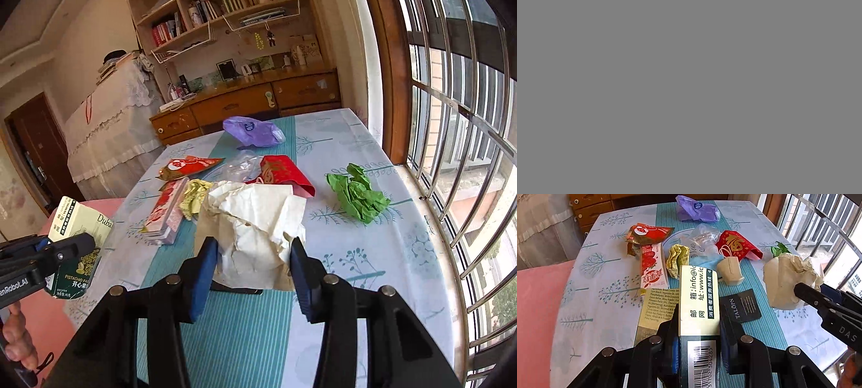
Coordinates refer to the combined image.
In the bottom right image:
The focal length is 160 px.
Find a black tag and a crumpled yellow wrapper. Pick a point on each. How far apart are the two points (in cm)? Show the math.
Black tag: pixel (741, 305), depth ≈ 29.3 cm
Crumpled yellow wrapper: pixel (677, 257), depth ≈ 33.3 cm
Difference across the image ≈ 15.9 cm
Depth difference = 33.3 - 29.3 = 4.0 cm
Distance = √(difference across the image² + depth difference²) = √(15.9² + 4.0²) = 16.4 cm
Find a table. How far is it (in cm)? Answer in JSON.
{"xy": [609, 307], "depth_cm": 28.3}
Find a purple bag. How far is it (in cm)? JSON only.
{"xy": [696, 211], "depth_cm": 46.4}
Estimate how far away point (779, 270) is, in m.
0.19
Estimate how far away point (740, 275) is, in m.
0.32
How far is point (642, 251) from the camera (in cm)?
34.2
